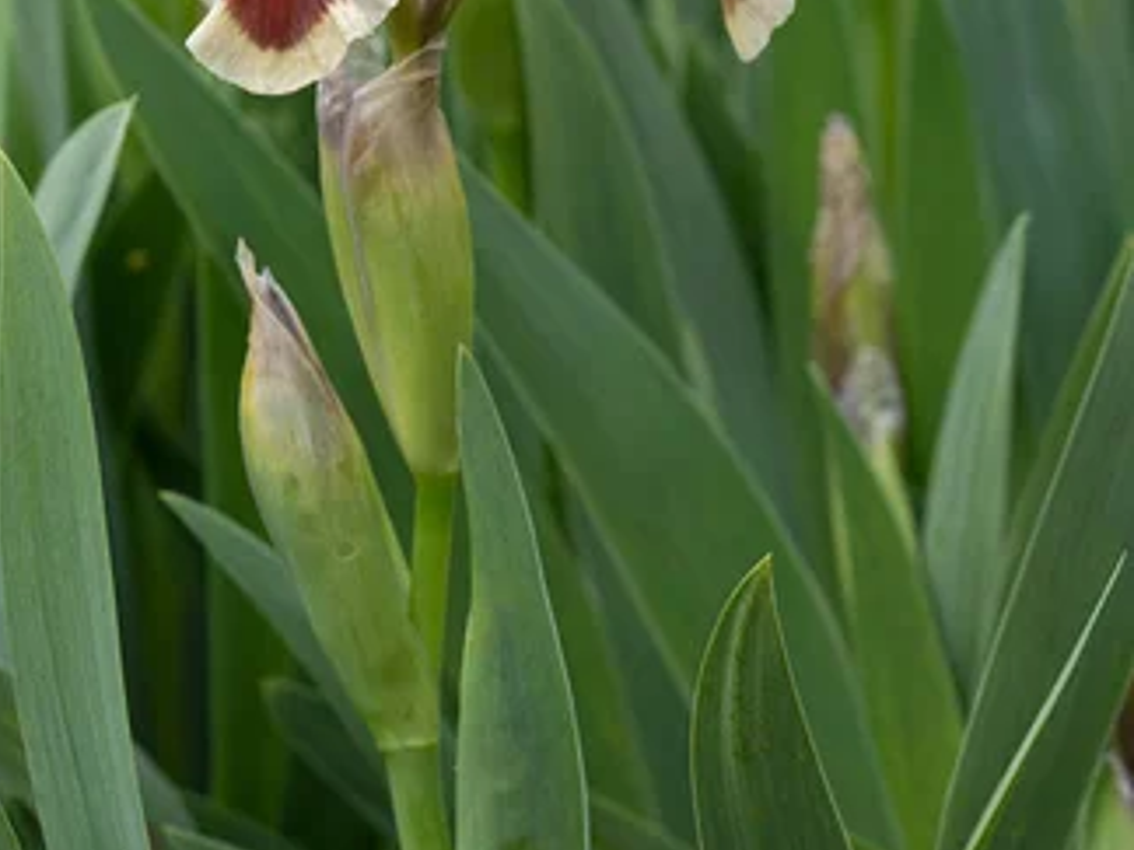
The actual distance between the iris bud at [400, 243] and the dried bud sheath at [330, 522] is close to 1.1 inches.
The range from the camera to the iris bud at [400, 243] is 16.2 inches.
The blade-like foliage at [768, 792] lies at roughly 16.2 inches from the camera.
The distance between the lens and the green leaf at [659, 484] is 18.4 inches.
